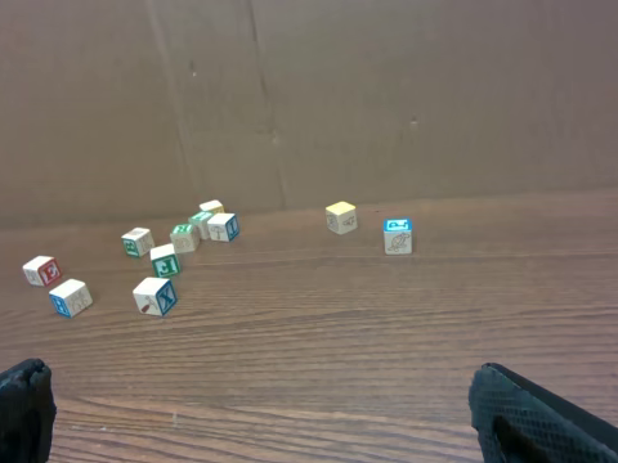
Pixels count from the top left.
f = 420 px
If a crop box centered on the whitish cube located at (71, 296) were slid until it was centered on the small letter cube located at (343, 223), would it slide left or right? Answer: right
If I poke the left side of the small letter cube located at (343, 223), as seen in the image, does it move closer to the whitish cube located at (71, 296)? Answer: no
